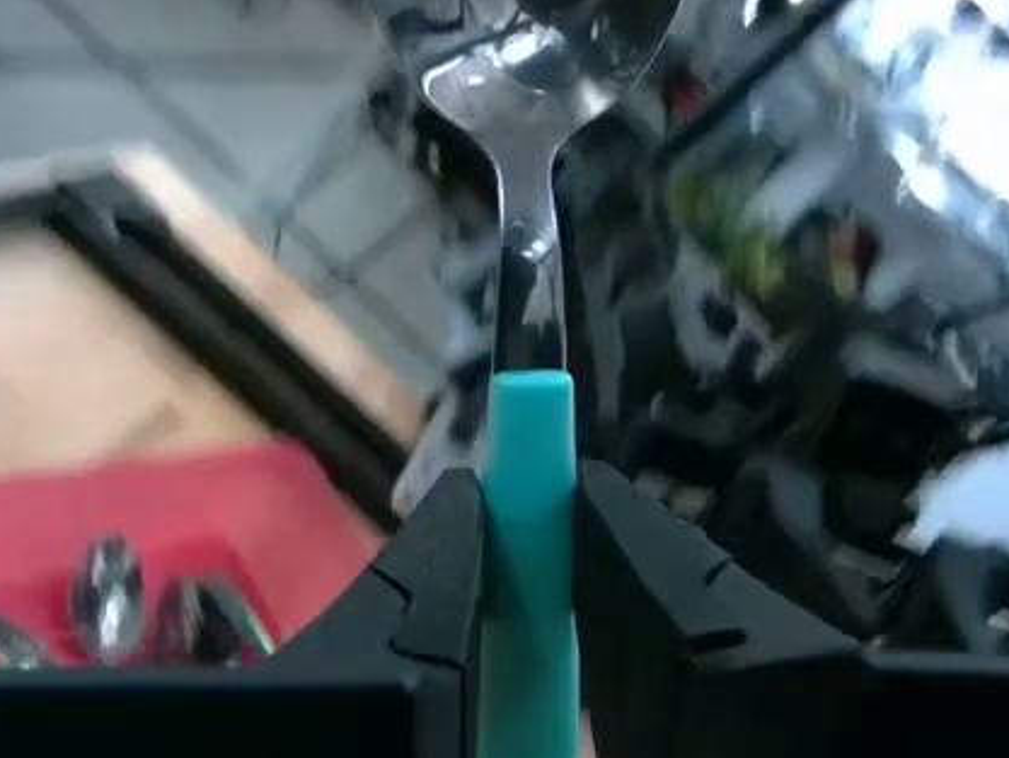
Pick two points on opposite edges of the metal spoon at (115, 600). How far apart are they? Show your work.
Physical size ≈ 2.6 cm
Endpoints: (71, 600), (141, 600)
Size in pixels = 141 - 71 = 70 px
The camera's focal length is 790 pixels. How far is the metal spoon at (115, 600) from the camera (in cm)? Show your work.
Depth = focal length * physical size / size in pixels = 790 * 2.6 / 70 = 29.3 cm
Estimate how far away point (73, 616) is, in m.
0.302
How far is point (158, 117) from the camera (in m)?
2.499
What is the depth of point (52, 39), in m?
2.392
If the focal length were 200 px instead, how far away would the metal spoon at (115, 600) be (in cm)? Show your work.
Depth = focal length * physical size / size in pixels = 200 * 2.6 / 70 = 7.4 cm
